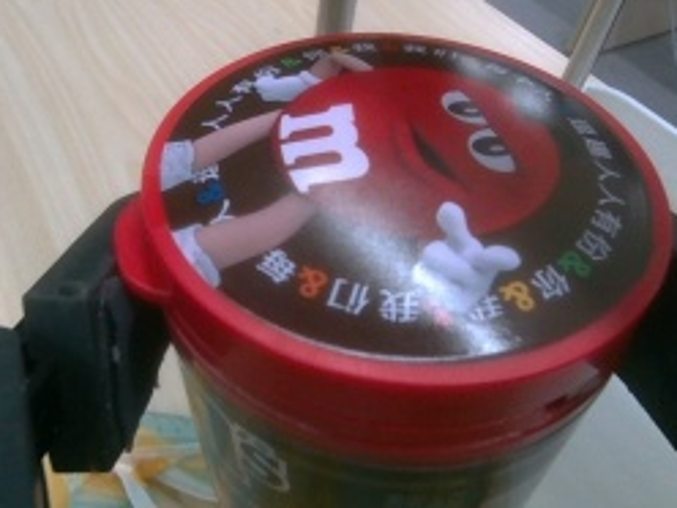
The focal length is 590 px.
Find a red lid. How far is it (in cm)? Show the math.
Position in the image: (394, 228)
Edge pixels: (162, 124), (616, 351)
Apparent span = √((616 - 162)² + (351 - 124)²) = 508 px
Real span ≈ 6.4 cm
Depth = focal length × real span / apparent span = 590 × 6.4 / 508 = 7.4 cm
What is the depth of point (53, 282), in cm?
6.9
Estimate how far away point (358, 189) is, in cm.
7.5
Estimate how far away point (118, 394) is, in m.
0.072
